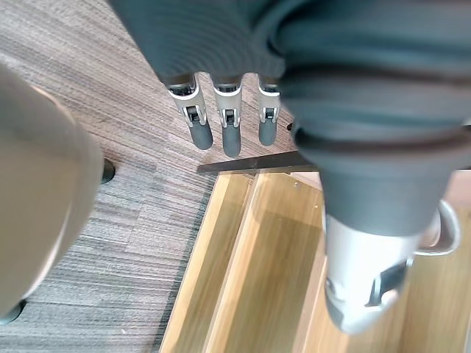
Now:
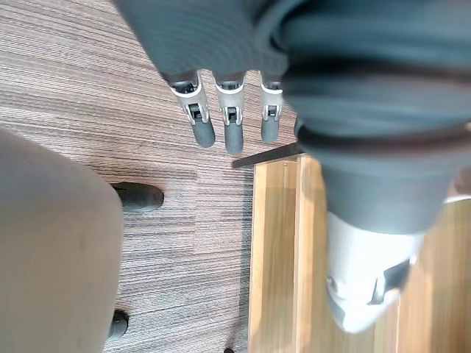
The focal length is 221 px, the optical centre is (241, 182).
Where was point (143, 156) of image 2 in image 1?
[102, 132]
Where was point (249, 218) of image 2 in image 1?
[199, 229]
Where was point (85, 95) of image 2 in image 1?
[61, 54]
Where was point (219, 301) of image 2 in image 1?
[138, 312]
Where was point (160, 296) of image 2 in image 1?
[70, 289]
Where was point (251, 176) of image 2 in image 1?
[213, 185]
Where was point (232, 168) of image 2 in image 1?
[197, 172]
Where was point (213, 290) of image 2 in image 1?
[134, 297]
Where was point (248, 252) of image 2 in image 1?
[186, 264]
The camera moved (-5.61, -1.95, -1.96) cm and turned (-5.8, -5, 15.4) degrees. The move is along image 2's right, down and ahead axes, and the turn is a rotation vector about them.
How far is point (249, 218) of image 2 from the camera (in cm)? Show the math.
Match in image 1: (199, 229)
Lens distortion: small
Corrected for the turn = (199, 229) rotated by (5.8, 5, -15.4) degrees = (230, 213)
Disparity in x = 230 - 249 = -19 px
Pixels from centre = 230 - 241 = -11 px
Depth = (focal length * move right - pixels from centre * move ahead) / disparity = (221 * (-5.61) - (-11) * (-1.96)) / (-19) = (-1239.81 - 21.56) / (-19) = -1261.37 / (-19) = 66.4 cm
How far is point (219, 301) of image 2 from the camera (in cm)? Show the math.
Match in image 1: (138, 312)
Lens distortion: small
Corrected for the turn = (138, 312) rotated by (5.8, 5, -15.4) degrees = (197, 298)
Disparity in x = 197 - 219 = -22 px
Pixels from centre = 197 - 241 = -44 px
Depth = (focal length * move right - pixels from centre * move ahead) / disparity = (221 * (-5.61) - (-44) * (-1.96)) / (-22) = (-1239.81 - 86.24) / (-22) = -1326.05 / (-22) = 60.3 cm
